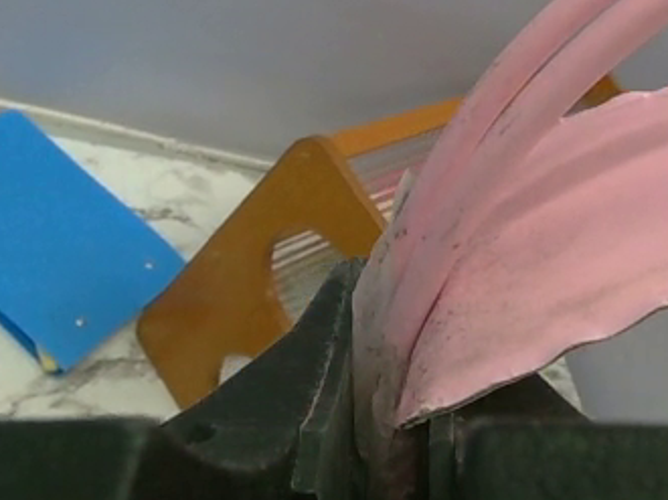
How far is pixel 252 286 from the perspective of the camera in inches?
24.57

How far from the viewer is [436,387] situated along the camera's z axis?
0.282 feet

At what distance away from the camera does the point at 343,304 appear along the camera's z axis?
4.57 inches

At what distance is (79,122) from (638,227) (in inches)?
32.11

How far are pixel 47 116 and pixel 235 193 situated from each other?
20.6 centimetres

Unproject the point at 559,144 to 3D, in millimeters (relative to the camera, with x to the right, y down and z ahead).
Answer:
(29, -13, 97)

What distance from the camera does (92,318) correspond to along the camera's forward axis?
0.71 m

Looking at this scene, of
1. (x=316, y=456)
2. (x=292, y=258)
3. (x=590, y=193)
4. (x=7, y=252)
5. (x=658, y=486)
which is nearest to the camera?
(x=658, y=486)

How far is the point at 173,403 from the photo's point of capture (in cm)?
73.6

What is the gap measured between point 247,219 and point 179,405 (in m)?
0.22

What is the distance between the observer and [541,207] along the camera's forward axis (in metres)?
0.09

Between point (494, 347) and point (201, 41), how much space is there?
72.2 cm

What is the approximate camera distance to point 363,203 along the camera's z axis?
528mm

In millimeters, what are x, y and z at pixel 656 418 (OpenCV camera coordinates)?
(409, 214, 980)

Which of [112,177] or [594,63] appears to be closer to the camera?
[594,63]

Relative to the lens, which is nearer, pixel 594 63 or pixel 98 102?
pixel 594 63

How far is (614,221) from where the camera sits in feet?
0.29

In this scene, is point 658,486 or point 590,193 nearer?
point 658,486

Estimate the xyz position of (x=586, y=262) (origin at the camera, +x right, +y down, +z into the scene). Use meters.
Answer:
(0.028, 0.001, 0.087)

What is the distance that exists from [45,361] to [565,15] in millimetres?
656

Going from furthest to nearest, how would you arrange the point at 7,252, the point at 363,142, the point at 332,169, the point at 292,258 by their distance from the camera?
the point at 292,258 → the point at 7,252 → the point at 363,142 → the point at 332,169

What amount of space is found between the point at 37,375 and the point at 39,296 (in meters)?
0.07

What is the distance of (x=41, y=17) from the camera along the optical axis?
712 mm
